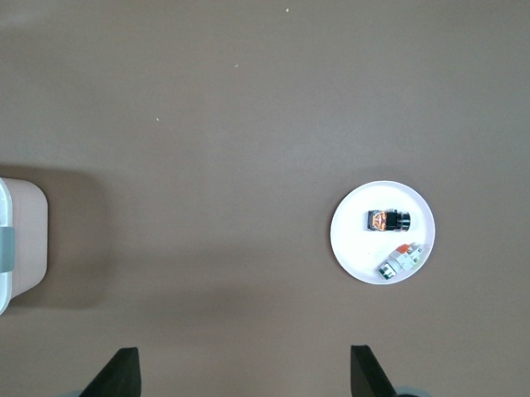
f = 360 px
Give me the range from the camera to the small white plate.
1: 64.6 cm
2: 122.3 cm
1
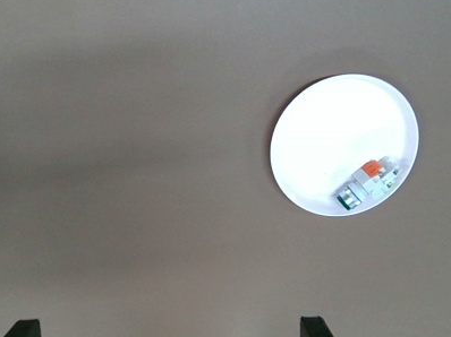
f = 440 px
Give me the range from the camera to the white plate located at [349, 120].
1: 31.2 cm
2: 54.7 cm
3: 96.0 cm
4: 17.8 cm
2
